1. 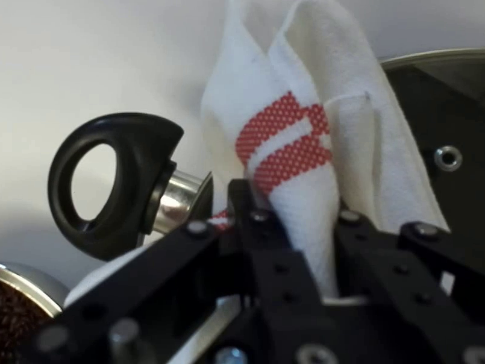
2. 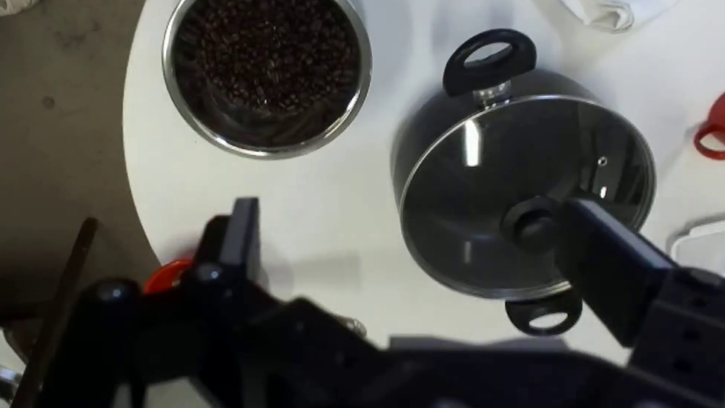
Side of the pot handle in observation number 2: right.
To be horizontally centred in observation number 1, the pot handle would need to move right.
